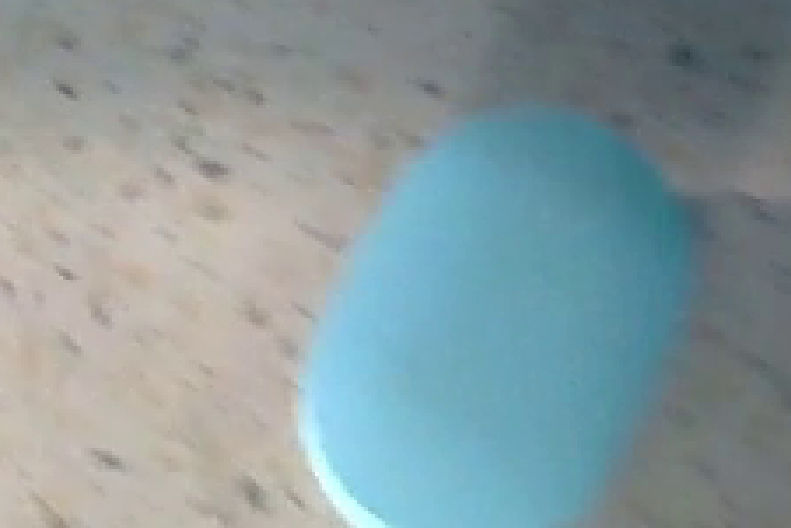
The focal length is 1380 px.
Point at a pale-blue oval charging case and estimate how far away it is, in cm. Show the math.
Position in the image: (498, 337)
Edge pixels: (343, 258), (643, 417)
Apparent size = sqrt((643 - 343)**2 + (417 - 258)**2) = 340 px
Actual size ~ 4.2 cm
Distance = focal length * actual size / apparent size = 1380 * 4.2 / 340 = 17.0 cm
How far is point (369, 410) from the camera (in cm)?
16.3
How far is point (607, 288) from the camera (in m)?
0.172
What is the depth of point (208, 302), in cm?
19.2
